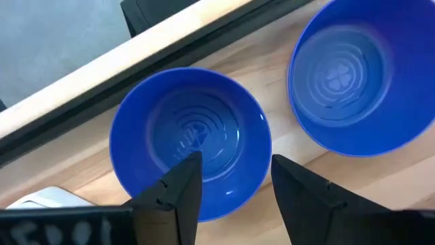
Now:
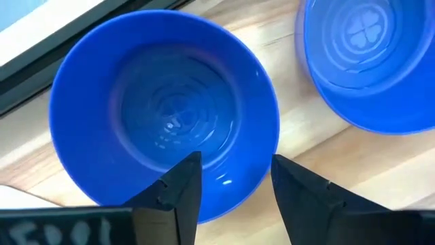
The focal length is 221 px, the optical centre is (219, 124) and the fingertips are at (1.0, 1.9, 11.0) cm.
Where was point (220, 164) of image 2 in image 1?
[227, 176]
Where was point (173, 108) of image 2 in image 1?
[192, 131]
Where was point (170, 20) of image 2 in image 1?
[194, 73]
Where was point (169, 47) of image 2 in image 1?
[193, 86]
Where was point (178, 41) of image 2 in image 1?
[200, 83]
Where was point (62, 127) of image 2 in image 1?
[115, 142]
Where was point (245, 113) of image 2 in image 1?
[246, 137]
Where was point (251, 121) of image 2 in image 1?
[250, 144]
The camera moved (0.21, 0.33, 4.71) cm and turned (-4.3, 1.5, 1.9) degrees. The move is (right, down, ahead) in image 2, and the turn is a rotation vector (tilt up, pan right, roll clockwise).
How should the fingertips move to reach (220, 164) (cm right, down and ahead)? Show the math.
In image 1: (227, 176)
Lens distortion: small
Corrected for the turn = (227, 176) rotated by (4.3, -1.5, -1.9) degrees = (223, 159)
Disparity in y = 159 - 164 = -5 px, too small to triangulate
Depth ≈ 15.9 cm
Right of the camera = (x - centre x) × depth / focal length = (220 - 219) × 15.9 / 221 = 0.1 cm
Down from the camera = (y - centre y) × depth / focal length = (164 - 124) × 15.9 / 221 = 2.9 cm
From the fingertips = (right, down, depth) - fingertips = (0.1, 2.9, 15.9) - (1.0, 1.9, 11.0) = (-0.9, 1.0, 4.9) cm
Is that point where the fingertips would close? no
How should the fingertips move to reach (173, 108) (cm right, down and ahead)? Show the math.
In image 1: (192, 131)
Lens distortion: small
Corrected for the turn = (192, 131) rotated by (4.3, -1.5, -1.9) degrees = (186, 115)
Disparity in x = 186 - 173 = 13 px
Pixels from centre = 186 - 219 = -33 px
Depth = (focal length × move right - pixels from centre × move ahead) / disparity = (221 × 0.21 - (-33) × 4.71) / 13 = (46.41 - (-155.43)) / 13 = 201.84 / 13 = 15.5 cm
Right of the camera = (x - centre x) × depth / focal length = (173 - 219) × 15.5 / 221 = -3.2 cm
Down from the camera = (y - centre y) × depth / focal length = (108 - 124) × 15.5 / 221 = -1.1 cm
From the fingertips = (right, down, depth) - fingertips = (-3.2, -1.1, 15.5) - (1.0, 1.9, 11.0) = (-4.2, -3.0, 4.5) cm
Is that point where the fingertips would close? no
